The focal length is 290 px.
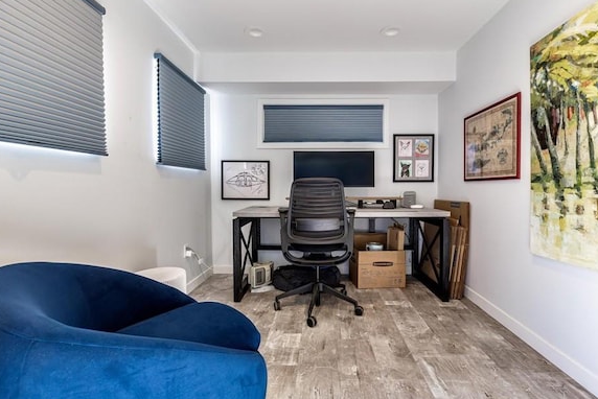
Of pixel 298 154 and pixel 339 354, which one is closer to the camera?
pixel 339 354

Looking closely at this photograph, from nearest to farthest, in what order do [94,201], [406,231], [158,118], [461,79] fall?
[94,201] → [158,118] → [461,79] → [406,231]

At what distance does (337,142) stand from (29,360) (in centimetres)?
316

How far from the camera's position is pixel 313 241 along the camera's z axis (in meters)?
2.37

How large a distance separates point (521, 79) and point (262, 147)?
251cm

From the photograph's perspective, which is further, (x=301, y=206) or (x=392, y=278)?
(x=392, y=278)

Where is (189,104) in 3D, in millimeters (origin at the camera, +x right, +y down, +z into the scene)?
(-1055, -923, 2831)

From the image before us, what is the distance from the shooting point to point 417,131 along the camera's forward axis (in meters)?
3.37

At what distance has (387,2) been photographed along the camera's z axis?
208 cm

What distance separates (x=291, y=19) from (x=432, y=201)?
8.11 feet

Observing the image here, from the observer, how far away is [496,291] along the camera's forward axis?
2.22m

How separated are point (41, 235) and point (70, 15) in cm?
110

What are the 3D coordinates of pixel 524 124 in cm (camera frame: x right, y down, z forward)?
(153, -51, 187)

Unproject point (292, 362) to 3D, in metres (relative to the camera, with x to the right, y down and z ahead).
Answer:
(-0.04, 0.98, 1.72)

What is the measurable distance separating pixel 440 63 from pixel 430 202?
153 centimetres

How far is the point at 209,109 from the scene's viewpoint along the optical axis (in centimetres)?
340

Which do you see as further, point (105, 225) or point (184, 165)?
point (184, 165)

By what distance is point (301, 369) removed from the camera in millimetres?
1659

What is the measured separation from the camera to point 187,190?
9.47ft

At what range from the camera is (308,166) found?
3.23 meters

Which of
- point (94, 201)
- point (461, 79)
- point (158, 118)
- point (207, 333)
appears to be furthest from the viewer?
point (461, 79)

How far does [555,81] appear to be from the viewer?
158 centimetres

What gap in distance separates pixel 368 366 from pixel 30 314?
160 cm
